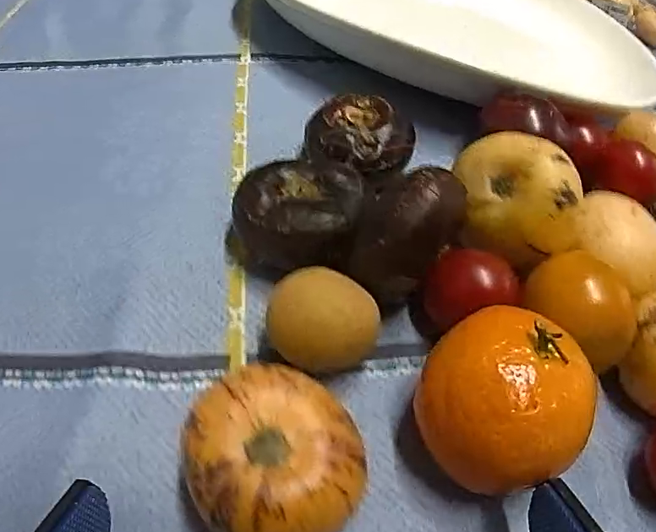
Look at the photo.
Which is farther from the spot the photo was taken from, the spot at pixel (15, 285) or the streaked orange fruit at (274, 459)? spot at pixel (15, 285)
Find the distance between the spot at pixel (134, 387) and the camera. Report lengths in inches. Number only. 5.0
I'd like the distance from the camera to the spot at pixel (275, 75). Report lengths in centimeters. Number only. 23.3
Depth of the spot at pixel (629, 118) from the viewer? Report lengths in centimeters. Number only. 20.1
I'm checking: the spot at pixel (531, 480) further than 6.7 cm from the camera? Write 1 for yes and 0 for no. 1
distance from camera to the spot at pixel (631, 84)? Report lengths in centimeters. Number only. 26.5
